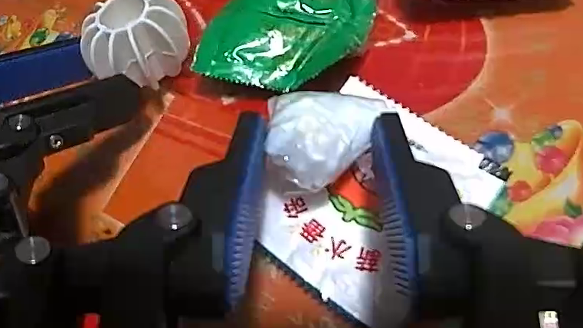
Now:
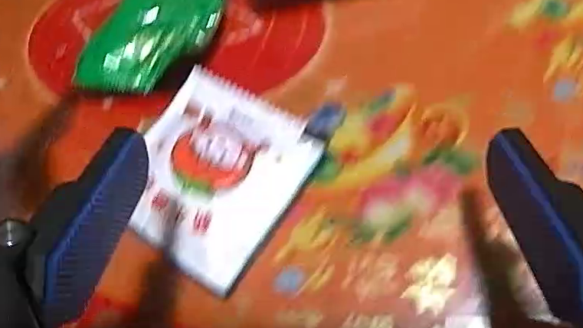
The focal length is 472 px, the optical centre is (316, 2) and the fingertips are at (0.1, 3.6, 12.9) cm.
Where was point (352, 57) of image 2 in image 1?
[517, 83]
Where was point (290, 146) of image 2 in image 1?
[470, 178]
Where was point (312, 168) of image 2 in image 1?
[492, 203]
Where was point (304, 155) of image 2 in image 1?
[487, 189]
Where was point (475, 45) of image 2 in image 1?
out of view
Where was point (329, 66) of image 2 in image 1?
[494, 90]
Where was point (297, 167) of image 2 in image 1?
[481, 202]
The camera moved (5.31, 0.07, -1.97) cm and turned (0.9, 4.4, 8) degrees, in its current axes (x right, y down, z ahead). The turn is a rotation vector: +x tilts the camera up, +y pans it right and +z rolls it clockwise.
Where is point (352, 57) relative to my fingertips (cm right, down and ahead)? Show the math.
Same point in image 1: (517, 83)
Lens distortion: too large to triangulate
Estimated depth ≈ 19.2 cm
Right of the camera = (x - centre x) × depth / focal length = (352 - 316) × 19.2 / 472 = 1.5 cm
Down from the camera = (y - centre y) × depth / focal length = (57 - 2) × 19.2 / 472 = 2.2 cm
From the fingertips = (right, down, depth) - fingertips = (1.5, 2.2, 19.2) - (0.1, 3.6, 12.9) = (1.4, -1.4, 6.3) cm
Between the fingers? no
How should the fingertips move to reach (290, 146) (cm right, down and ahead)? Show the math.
Same point in image 1: (470, 178)
Lens distortion: too large to triangulate
Estimated depth ≈ 15.4 cm
Right of the camera ≈ -0.9 cm
Down from the camera ≈ 4.9 cm
From the fingertips = (right, down, depth) - fingertips = (-0.9, 4.9, 15.4) - (0.1, 3.6, 12.9) = (-1.0, 1.3, 2.5) cm
Between the fingers? no
